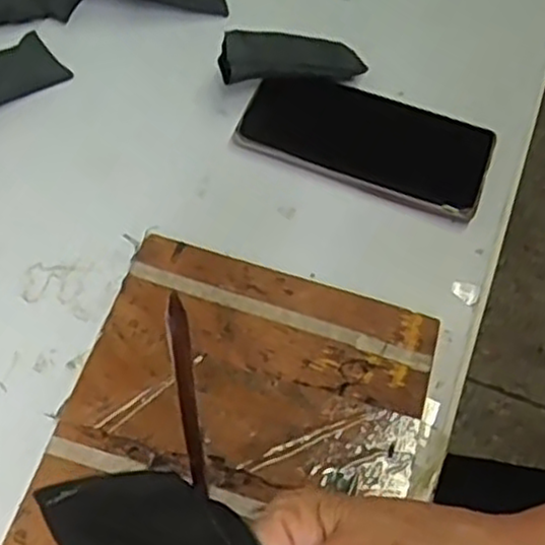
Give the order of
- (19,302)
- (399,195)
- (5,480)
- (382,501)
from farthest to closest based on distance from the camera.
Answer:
(399,195) → (19,302) → (5,480) → (382,501)

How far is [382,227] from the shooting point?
1.567ft

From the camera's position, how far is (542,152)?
4.893ft

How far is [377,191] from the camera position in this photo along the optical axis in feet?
1.581

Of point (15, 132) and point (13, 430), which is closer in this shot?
point (13, 430)

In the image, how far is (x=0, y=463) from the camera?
0.379 m

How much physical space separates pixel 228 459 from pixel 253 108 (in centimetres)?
23.3

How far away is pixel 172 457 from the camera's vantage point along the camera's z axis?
374 mm

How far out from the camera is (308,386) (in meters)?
0.403

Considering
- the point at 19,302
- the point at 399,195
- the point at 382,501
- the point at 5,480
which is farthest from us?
the point at 399,195

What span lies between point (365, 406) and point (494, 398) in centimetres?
90.9

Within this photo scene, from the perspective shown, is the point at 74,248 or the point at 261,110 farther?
the point at 261,110

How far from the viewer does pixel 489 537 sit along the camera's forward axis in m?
0.229

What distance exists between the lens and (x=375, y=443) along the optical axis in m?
0.391

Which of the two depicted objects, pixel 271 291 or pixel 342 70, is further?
pixel 342 70

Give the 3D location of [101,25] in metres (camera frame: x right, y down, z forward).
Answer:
(-0.120, -0.174, 0.535)

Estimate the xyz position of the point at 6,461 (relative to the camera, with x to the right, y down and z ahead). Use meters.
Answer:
(-0.134, 0.095, 0.379)

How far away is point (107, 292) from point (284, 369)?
0.372 ft

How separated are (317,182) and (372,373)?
0.456 ft

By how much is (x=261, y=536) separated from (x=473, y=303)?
25.6 cm

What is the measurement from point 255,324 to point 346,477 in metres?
0.097

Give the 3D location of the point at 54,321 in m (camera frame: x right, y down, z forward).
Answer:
(-0.122, 0.027, 0.423)

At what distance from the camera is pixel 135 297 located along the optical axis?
422mm
